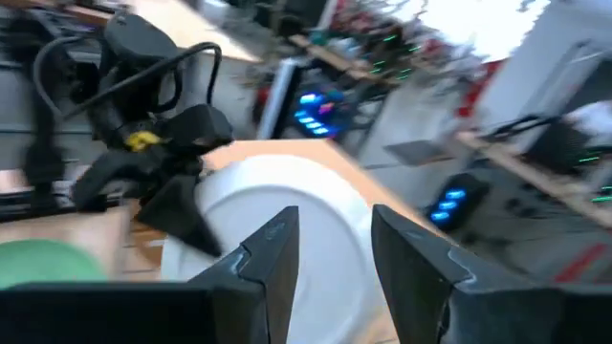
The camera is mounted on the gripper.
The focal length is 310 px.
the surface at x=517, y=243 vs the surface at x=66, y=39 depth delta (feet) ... 7.9
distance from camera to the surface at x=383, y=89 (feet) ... 10.6
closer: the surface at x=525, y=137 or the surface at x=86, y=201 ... surface at x=86, y=201
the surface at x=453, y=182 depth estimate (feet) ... 8.0
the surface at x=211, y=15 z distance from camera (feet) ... 11.2
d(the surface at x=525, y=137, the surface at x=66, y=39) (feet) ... 10.6
